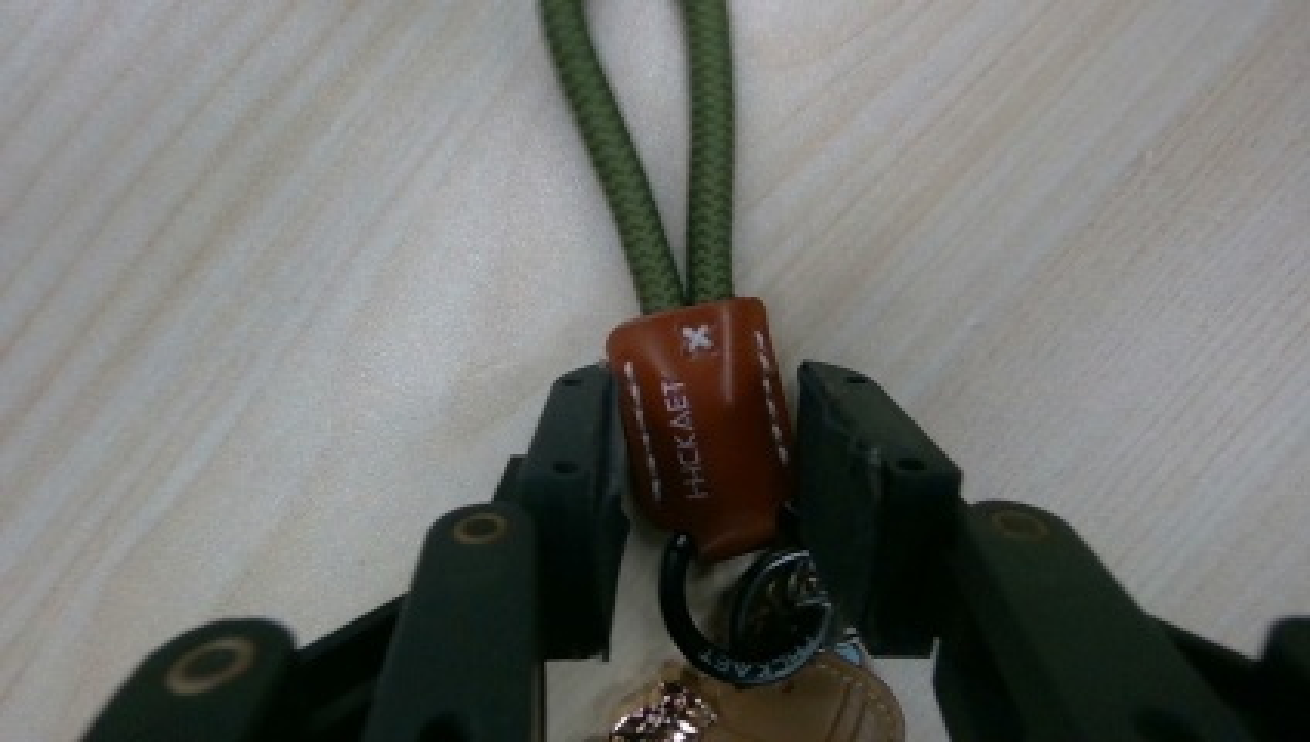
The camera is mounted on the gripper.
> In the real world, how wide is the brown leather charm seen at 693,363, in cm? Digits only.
2.1
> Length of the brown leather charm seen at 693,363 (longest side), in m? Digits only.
0.033
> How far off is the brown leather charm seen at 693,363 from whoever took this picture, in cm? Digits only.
8.7
